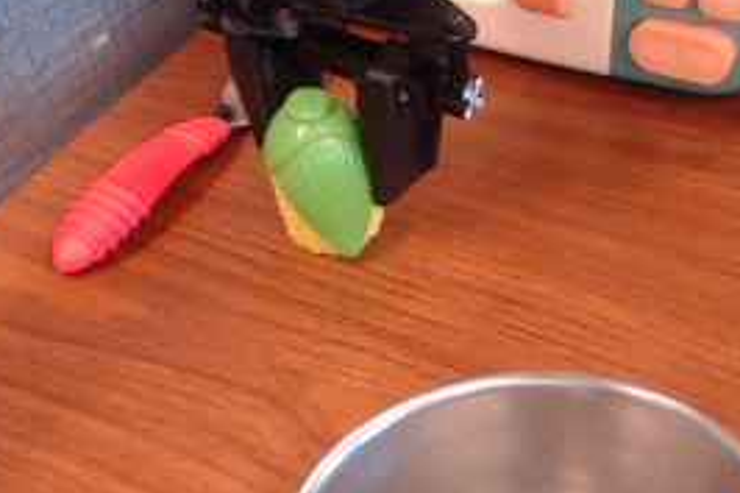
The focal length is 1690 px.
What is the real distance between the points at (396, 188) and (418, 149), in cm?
1.7
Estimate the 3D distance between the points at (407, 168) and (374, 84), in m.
0.032
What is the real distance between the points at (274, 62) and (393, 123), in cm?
5.2
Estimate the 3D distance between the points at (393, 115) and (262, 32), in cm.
5.3
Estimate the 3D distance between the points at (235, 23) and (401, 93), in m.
0.062
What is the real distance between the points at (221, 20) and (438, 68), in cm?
7.2
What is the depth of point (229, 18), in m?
0.518
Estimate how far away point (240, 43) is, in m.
0.519
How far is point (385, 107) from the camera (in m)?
0.503
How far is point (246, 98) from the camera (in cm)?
53.6
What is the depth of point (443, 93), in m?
0.500
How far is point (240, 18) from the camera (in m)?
0.518
